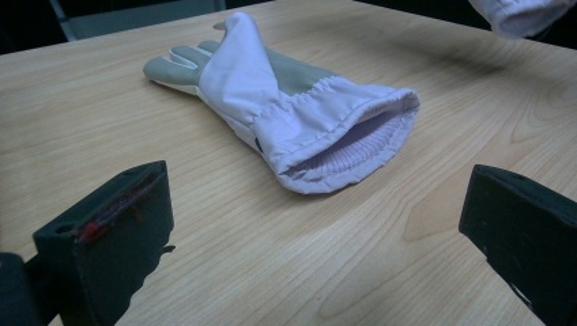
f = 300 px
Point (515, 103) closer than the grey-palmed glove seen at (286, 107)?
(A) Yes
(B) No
B
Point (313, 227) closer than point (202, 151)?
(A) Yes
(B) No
A
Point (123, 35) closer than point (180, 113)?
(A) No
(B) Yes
A
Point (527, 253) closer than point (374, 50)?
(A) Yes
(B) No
A
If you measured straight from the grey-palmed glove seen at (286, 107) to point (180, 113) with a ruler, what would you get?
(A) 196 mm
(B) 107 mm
B
